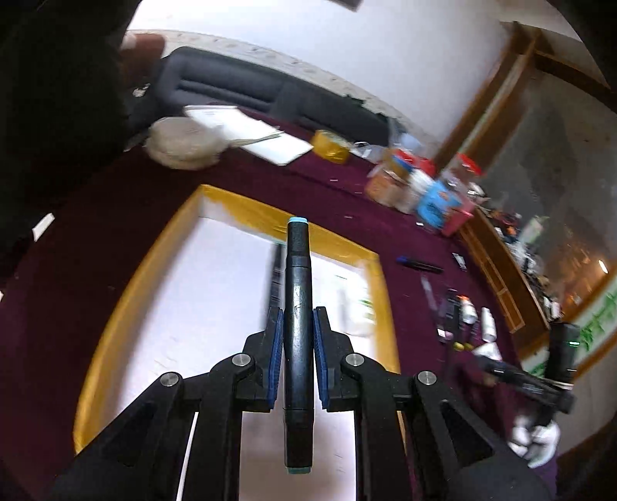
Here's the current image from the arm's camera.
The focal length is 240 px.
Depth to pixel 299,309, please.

116 millimeters

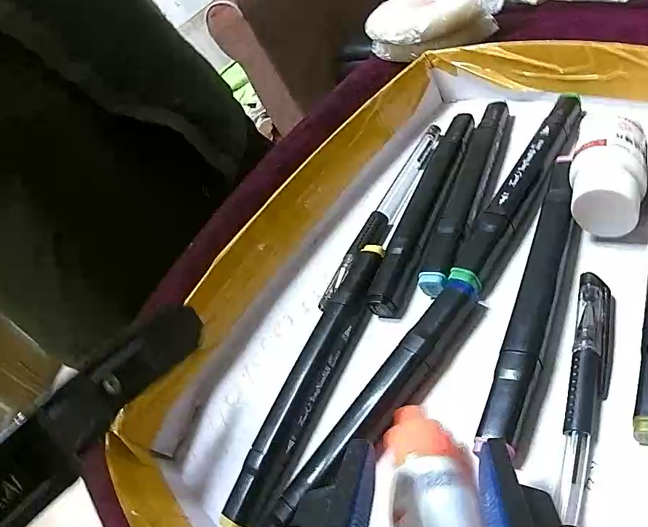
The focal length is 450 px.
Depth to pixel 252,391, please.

216 millimeters

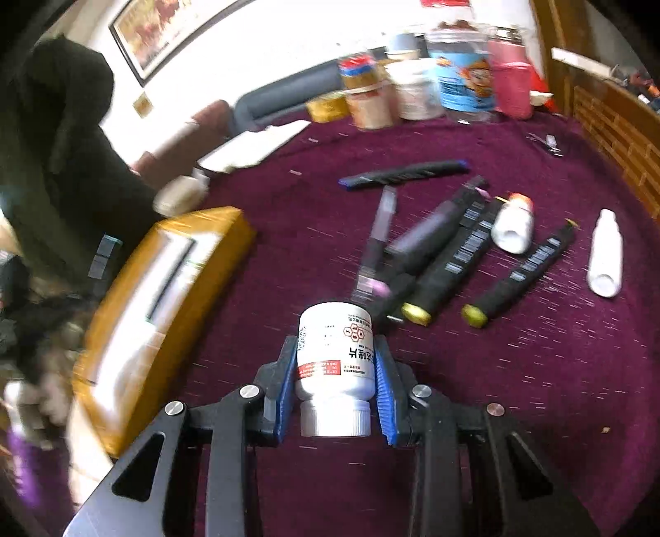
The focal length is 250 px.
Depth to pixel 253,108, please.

1340 millimeters

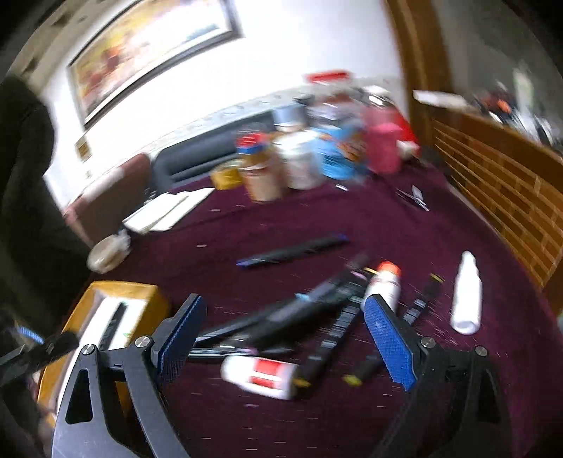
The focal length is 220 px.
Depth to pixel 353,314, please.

196 millimeters

